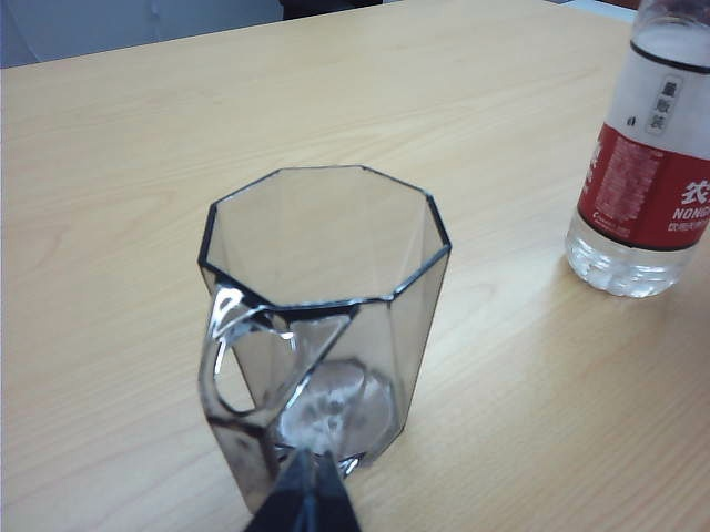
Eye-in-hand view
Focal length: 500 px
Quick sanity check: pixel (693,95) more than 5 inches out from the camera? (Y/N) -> Y.
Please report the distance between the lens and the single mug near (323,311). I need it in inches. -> Depth: 5.2 inches.
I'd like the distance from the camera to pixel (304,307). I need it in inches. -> The camera is 5.3 inches from pixel (304,307).
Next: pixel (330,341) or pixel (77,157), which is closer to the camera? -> Pixel (330,341) is closer.
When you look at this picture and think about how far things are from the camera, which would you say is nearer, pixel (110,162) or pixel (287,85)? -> Going with pixel (110,162).
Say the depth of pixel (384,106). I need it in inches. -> The depth is 19.3 inches.
